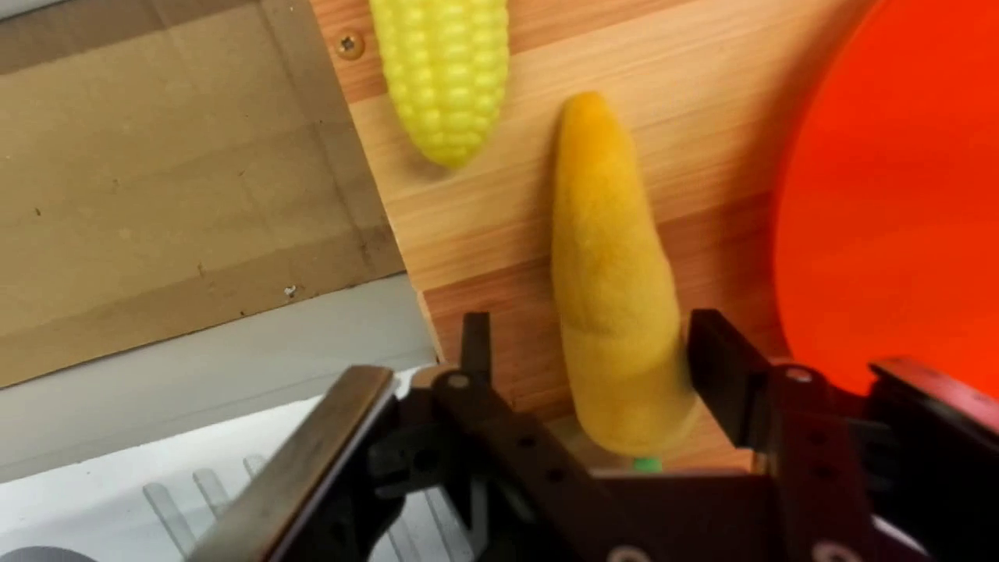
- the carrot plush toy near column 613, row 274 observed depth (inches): 5.8
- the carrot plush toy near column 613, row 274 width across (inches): 1.3
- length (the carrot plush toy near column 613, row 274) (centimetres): 10.5
